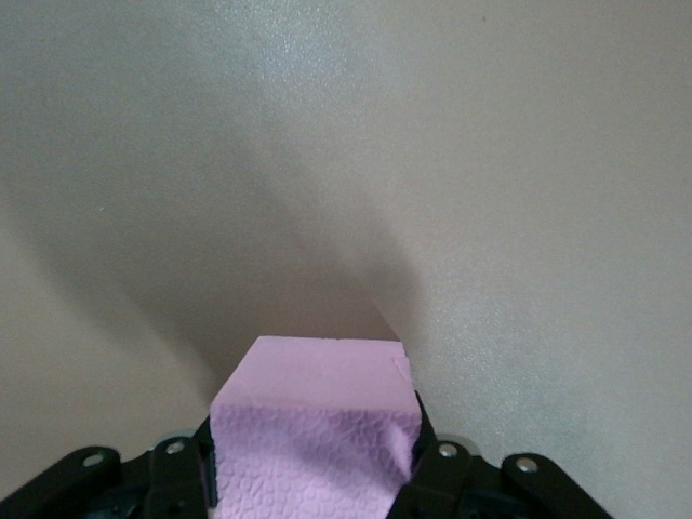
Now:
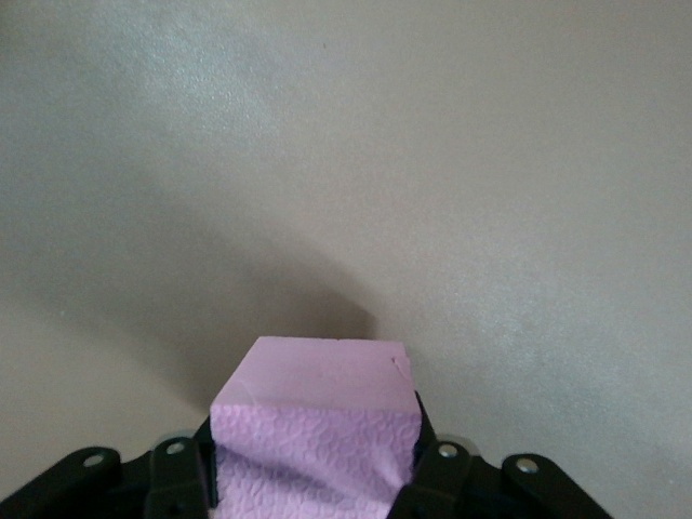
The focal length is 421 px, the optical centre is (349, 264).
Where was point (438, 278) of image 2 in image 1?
[511, 310]
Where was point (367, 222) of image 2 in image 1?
[459, 226]
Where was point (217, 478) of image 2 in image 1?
moved
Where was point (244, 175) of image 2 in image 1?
[348, 132]
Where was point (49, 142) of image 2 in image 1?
[151, 23]
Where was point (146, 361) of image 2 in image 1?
[172, 294]
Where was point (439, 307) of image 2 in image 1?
[501, 341]
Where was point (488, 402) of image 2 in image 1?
hidden
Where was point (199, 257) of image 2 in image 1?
[268, 203]
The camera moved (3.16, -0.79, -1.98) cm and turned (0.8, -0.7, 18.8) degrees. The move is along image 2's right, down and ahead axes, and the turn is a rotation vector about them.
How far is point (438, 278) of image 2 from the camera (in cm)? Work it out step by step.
Match in image 1: (511, 310)
Lens distortion: small
Corrected for the turn = (511, 310) rotated by (-0.8, 0.7, -18.8) degrees = (524, 260)
Parallax in x = 524 - 438 = 86 px
Pixels from centre = 524 - 349 = 175 px
Depth = (focal length · move right - pixels from centre · move ahead) / parallax = (421 · 3.16 - 175 · (-1.98)) / 86 = (1330.36 - (-346.5)) / 86 = 1676.86 / 86 = 19.5 cm
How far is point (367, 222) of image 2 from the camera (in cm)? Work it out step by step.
Match in image 1: (459, 226)
Lens distortion: small
Corrected for the turn = (459, 226) rotated by (-0.8, 0.7, -18.8) degrees = (447, 197)
Parallax in x = 447 - 367 = 80 px
Pixels from centre = 447 - 349 = 98 px
Depth = (focal length · move right - pixels from centre · move ahead) / parallax = (421 · 3.16 - 98 · (-1.98)) / 80 = (1330.36 - (-194.04)) / 80 = 1524.4 / 80 = 19.1 cm
